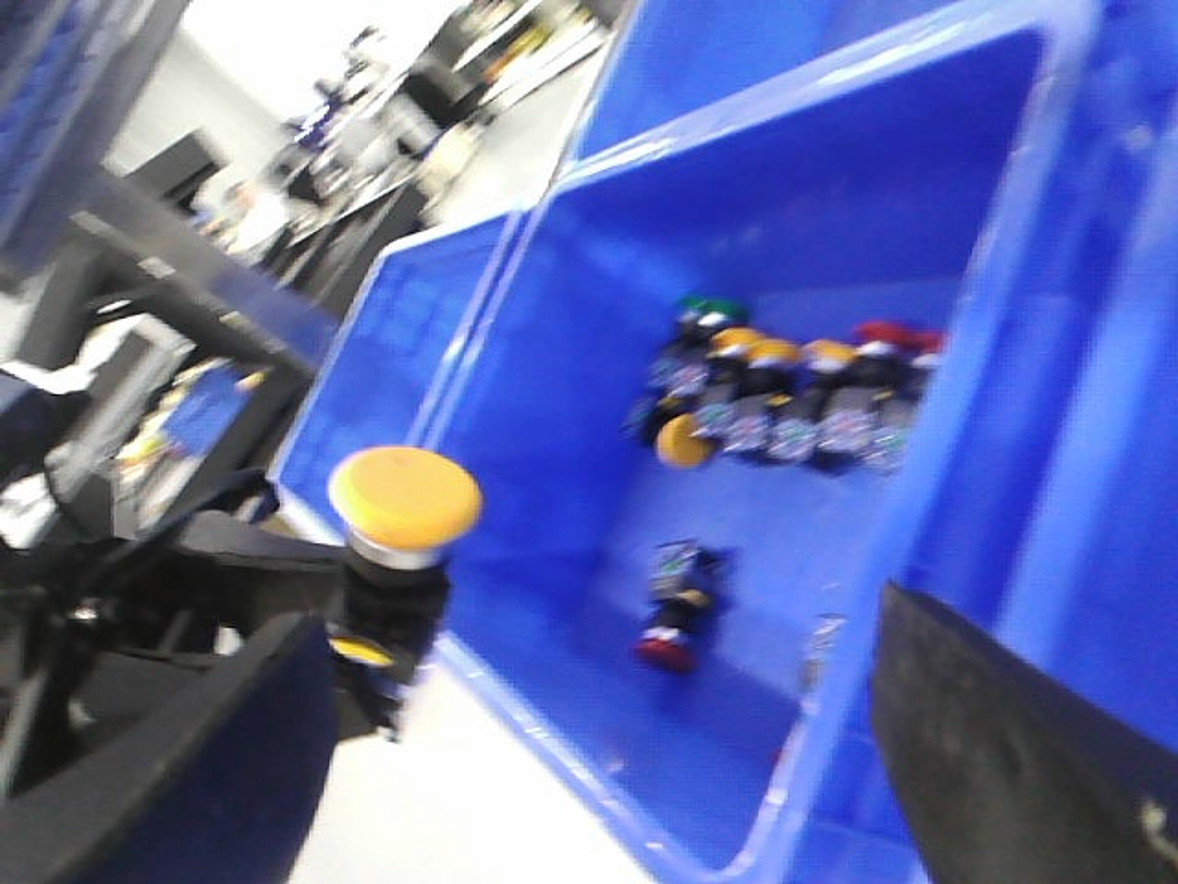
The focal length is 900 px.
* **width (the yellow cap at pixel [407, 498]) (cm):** 4.1
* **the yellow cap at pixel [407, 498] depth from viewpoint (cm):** 24.6
